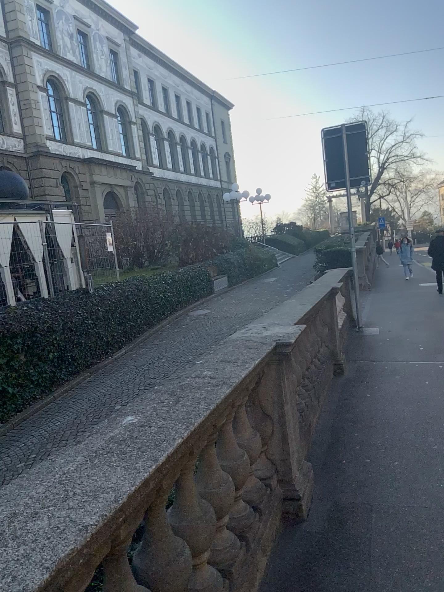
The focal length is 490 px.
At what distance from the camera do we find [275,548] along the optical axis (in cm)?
255

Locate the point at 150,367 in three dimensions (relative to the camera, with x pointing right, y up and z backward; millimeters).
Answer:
(-318, -352, -2207)

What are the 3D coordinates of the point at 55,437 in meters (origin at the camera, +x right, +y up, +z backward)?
(-0.49, -0.44, -1.45)

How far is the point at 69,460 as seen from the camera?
1.24 meters

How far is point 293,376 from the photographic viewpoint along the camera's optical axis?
11.8ft

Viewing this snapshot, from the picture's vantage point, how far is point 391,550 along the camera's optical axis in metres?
2.47

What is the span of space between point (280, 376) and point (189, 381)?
1081 mm

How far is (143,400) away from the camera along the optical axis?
1709mm

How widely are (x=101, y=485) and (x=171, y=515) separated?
77cm

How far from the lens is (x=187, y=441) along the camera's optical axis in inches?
58.5

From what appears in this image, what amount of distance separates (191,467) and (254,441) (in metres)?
0.86

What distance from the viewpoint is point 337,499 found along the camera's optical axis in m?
2.98

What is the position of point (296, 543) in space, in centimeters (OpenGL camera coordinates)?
(40, -134, -258)

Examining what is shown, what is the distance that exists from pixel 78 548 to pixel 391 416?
3825 millimetres

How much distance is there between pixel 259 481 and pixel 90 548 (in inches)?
71.1

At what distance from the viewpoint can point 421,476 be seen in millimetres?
3189

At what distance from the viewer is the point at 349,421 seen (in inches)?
167
